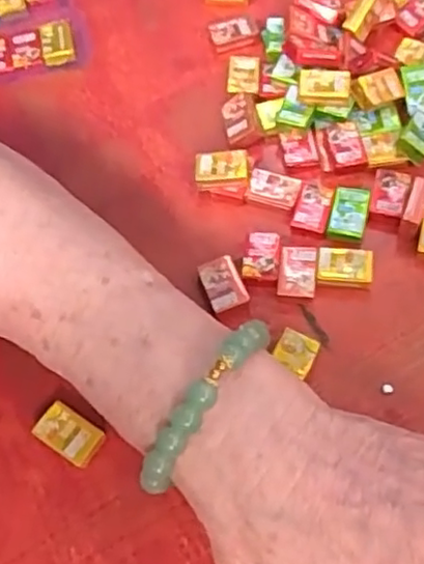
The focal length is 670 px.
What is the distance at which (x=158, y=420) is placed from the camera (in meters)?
0.225

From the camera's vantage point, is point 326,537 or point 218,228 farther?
point 218,228

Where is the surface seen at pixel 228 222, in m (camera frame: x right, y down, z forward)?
(0.009, -0.029, 0.329)

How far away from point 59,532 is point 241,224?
0.157 meters

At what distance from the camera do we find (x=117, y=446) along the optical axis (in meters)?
0.285

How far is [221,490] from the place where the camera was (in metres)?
0.220

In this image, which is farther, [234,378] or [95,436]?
[95,436]

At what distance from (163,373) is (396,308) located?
4.82 inches

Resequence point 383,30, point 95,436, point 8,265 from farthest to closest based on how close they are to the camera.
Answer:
point 383,30, point 95,436, point 8,265

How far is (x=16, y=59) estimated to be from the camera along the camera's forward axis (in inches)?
14.86

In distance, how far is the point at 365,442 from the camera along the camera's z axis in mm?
232

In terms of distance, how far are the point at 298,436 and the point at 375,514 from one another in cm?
3.6

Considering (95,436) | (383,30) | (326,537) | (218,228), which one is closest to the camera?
(326,537)

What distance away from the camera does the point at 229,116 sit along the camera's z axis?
1.131 ft

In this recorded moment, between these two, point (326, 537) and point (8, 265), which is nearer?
point (326, 537)

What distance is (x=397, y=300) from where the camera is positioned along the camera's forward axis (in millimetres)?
300

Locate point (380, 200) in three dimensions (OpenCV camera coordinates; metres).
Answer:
(0.081, -0.039, 0.316)

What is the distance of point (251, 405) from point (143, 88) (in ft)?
0.700

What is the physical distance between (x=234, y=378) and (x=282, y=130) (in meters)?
0.155

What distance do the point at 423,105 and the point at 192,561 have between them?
9.40 inches

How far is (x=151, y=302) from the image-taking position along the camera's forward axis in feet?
0.805

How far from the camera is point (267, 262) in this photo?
307mm

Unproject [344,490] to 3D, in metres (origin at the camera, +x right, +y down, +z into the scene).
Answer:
(0.044, 0.069, 0.221)
